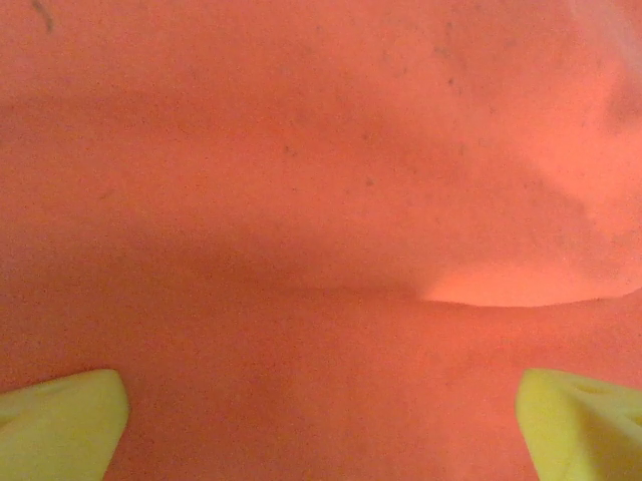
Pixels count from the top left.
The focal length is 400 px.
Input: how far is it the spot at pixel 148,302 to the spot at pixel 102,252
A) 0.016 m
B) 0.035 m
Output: A
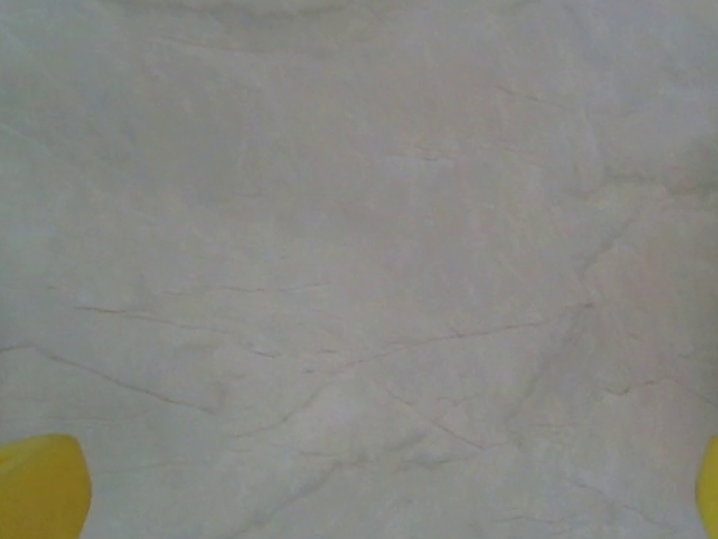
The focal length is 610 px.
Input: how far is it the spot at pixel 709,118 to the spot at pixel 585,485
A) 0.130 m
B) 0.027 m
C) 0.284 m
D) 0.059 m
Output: C
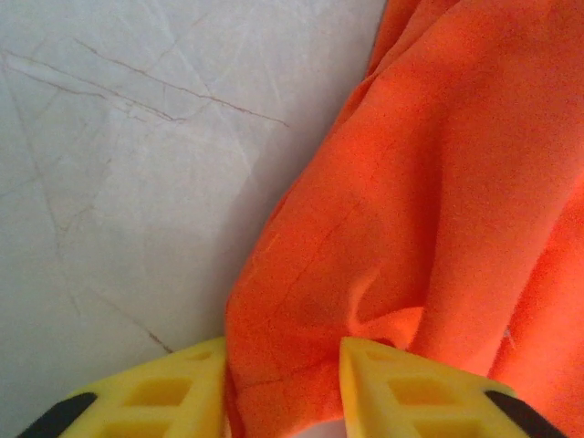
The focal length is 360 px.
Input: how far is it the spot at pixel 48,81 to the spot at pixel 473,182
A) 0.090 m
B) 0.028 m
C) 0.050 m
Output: A
